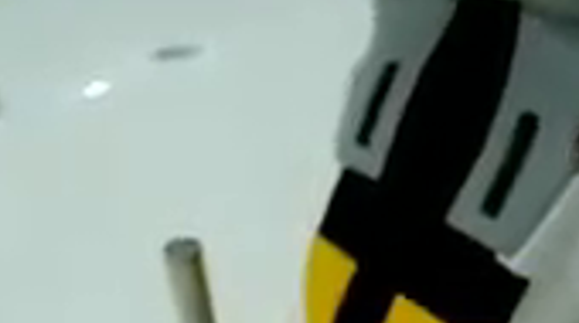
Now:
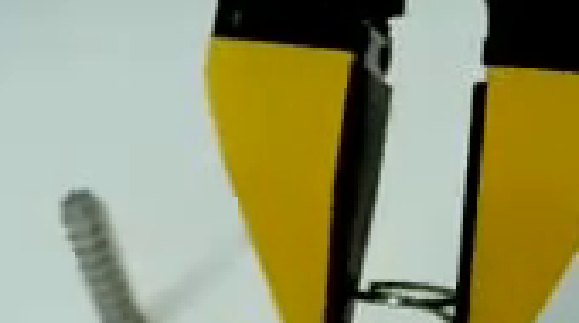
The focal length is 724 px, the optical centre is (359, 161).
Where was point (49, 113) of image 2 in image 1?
[298, 77]
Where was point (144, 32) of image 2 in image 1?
hidden
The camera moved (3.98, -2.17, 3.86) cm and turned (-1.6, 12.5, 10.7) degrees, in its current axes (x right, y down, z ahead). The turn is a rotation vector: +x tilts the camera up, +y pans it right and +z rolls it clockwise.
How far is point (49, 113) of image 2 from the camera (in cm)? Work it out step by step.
Match in image 1: (298, 77)
Lens distortion: too large to triangulate
Depth ≈ 43.1 cm
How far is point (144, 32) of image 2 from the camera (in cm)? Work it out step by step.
Match in image 1: hidden, so can't triangulate
Depth ≈ 55.3 cm
